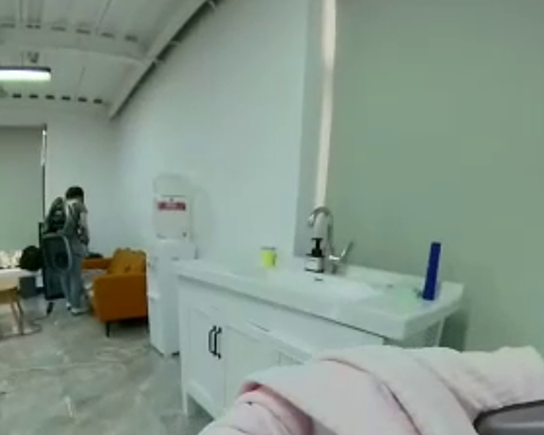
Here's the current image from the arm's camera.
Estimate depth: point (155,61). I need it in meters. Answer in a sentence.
From the lens, point (155,61) is about 3.093 meters away.
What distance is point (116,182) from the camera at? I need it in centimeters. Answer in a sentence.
The distance between the lens and point (116,182) is 441.3 centimeters.
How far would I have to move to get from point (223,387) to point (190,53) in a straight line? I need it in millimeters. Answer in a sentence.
The direct distance between point (223,387) and point (190,53) works out to 2654 millimeters.
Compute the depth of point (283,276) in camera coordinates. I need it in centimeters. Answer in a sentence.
In camera coordinates, point (283,276) has a depth of 116.7 centimeters.
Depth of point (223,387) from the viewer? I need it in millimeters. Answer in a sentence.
Measured from the camera, point (223,387) is 946 millimeters away.
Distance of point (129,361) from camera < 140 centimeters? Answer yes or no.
no
